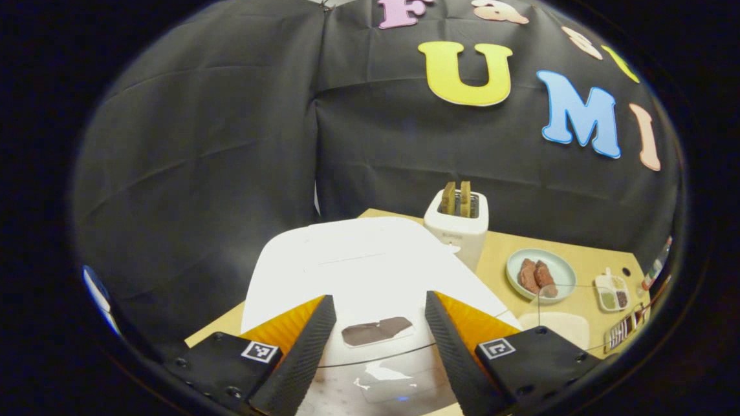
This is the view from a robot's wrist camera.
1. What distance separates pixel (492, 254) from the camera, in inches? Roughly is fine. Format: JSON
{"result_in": 21}
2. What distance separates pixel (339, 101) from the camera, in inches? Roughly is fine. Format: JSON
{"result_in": 31}
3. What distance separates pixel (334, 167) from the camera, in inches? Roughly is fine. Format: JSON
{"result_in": 37}
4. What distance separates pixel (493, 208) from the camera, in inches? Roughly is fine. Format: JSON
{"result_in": 26}
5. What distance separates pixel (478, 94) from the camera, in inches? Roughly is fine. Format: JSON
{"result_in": 21}
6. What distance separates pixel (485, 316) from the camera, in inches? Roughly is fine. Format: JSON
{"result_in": 4}
